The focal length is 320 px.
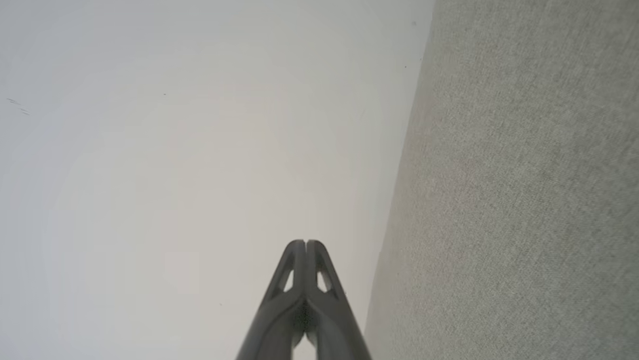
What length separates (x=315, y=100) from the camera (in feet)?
1.782

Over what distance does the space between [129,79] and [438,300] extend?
0.535 meters

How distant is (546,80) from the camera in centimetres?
16.4

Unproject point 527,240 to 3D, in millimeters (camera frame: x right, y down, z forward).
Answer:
(108, 31, 171)

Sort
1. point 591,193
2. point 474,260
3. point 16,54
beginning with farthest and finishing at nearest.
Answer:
point 16,54 → point 474,260 → point 591,193

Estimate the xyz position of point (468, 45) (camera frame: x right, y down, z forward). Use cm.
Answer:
(10.6, -9.6, 23.9)

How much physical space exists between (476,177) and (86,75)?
57.4cm

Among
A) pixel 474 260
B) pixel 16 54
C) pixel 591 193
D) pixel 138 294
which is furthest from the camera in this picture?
pixel 138 294

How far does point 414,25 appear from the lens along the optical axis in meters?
0.524

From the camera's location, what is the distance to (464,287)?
228 mm

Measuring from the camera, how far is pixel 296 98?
1.794 ft

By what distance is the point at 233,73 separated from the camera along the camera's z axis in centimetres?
52.6

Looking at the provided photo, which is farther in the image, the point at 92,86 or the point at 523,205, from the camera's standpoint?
the point at 92,86

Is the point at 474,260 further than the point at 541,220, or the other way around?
the point at 474,260

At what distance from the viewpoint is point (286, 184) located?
0.581 metres

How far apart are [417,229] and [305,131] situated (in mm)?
298

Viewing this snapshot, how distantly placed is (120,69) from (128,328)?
0.542 metres

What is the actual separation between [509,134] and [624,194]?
0.240ft

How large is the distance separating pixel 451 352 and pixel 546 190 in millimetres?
150

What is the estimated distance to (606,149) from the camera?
0.132 metres

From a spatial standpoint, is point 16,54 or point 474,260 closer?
point 474,260

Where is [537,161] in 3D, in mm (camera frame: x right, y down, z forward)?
(109, -9, 167)

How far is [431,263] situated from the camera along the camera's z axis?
0.279 metres
